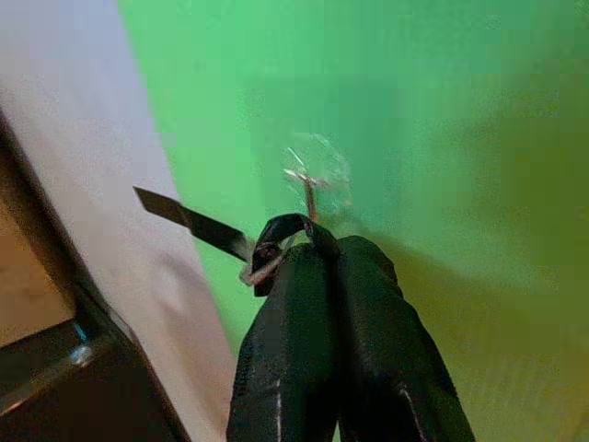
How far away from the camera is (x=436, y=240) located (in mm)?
94

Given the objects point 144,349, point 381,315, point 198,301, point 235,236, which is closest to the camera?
point 381,315

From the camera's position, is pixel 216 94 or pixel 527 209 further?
pixel 216 94

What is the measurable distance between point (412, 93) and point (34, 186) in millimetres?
630

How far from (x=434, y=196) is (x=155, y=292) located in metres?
0.308

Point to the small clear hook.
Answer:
(311, 180)

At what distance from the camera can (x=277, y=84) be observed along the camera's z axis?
0.358 feet

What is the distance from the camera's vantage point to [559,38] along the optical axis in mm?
61

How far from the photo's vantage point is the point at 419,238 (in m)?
0.097

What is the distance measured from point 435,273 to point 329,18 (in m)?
0.070

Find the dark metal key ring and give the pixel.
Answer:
[276, 248]

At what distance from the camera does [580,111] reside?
0.211 ft

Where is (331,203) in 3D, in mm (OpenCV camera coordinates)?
(12, -4, 114)

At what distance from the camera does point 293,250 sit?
9.4 centimetres

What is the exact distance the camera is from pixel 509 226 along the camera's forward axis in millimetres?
80

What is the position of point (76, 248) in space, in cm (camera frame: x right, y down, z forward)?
(-31.3, 4.5, 53.7)

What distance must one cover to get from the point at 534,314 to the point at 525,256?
0.050 ft

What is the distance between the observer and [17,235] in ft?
1.572

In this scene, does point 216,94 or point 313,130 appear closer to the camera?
point 313,130
